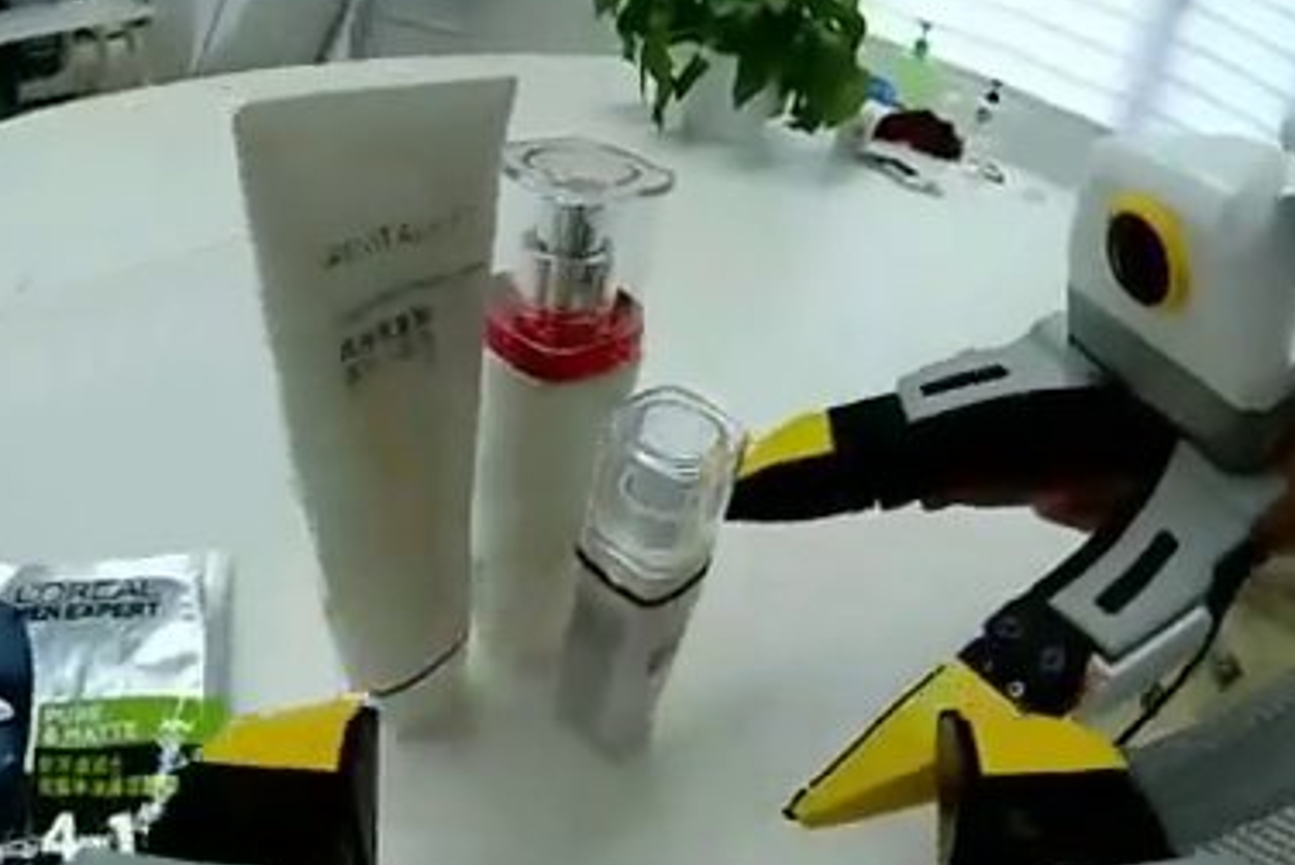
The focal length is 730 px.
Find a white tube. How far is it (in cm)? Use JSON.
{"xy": [373, 184], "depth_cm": 11.6}
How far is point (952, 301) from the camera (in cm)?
63.3
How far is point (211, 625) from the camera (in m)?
0.213
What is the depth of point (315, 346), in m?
0.120
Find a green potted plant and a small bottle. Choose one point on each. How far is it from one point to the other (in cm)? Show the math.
Green potted plant: at (755, 8), depth: about 78.5 cm
Small bottle: at (662, 484), depth: about 15.9 cm
Gap in the image plane: about 48.9 cm
Depth gap = 78.5 - 15.9 = 62.6 cm
Distance = sqrt(gap in the image plane^2 + depth gap^2) = sqrt(48.9^2 + 62.6^2) = 79.4 cm
